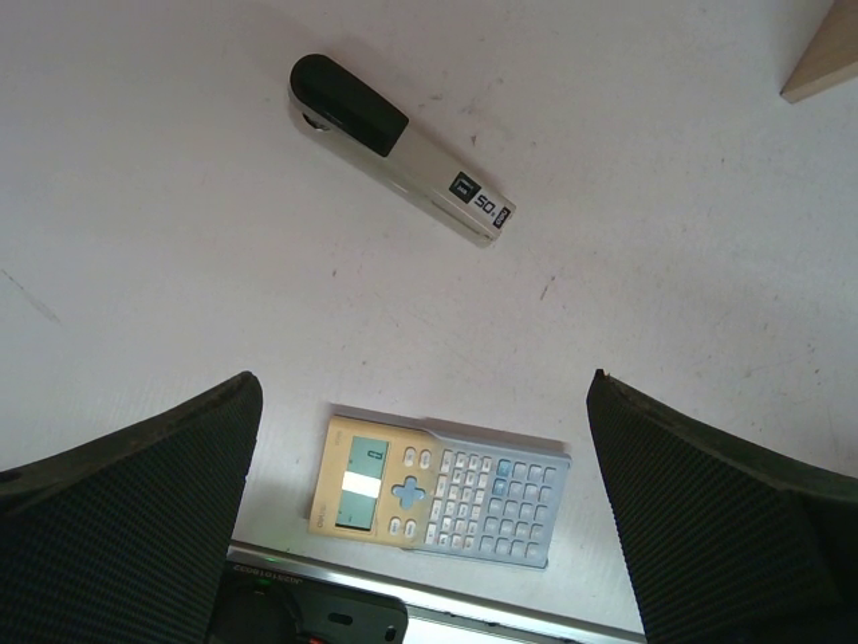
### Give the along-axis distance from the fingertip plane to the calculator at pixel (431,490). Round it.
5 cm

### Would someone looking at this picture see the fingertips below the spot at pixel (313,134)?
yes

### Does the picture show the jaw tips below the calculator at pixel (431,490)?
no

